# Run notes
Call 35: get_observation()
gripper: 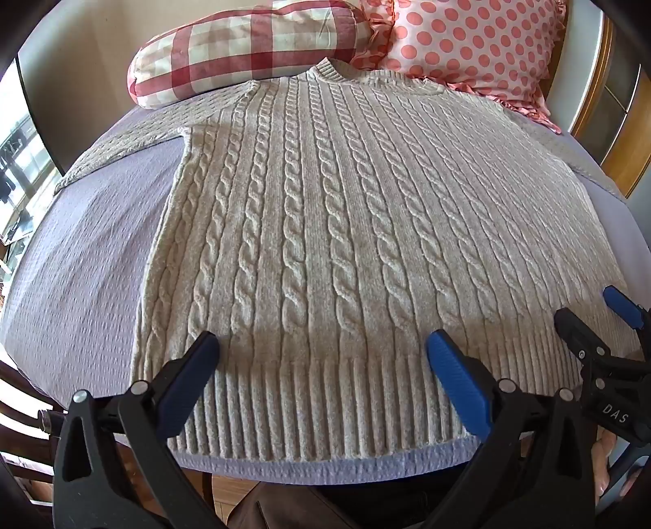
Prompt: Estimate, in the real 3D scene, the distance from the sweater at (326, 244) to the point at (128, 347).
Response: 132 mm

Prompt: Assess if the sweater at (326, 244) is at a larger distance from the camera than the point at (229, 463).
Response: Yes

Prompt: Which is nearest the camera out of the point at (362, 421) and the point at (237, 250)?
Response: The point at (362, 421)

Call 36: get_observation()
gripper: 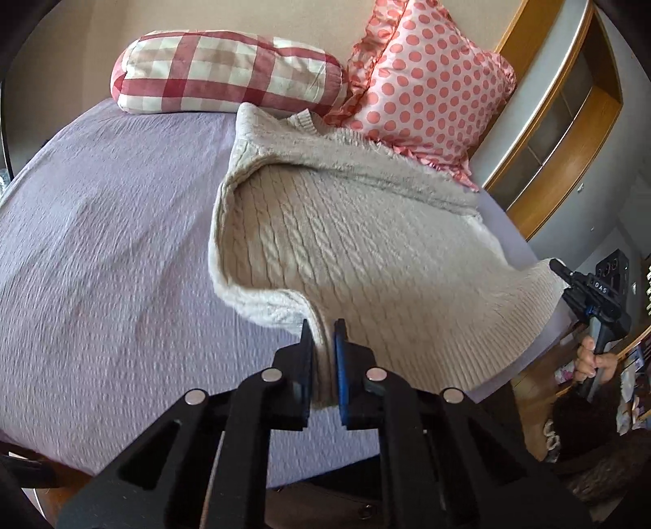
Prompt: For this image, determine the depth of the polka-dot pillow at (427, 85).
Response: 397 mm

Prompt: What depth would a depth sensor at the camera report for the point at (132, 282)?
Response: 130 mm

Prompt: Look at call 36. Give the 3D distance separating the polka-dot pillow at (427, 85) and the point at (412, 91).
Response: 46 mm

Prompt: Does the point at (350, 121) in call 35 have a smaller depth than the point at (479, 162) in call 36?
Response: Yes

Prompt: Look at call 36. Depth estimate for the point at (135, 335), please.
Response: 113 mm

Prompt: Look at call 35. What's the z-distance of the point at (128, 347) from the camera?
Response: 108 mm

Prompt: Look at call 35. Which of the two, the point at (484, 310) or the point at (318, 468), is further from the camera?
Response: The point at (484, 310)

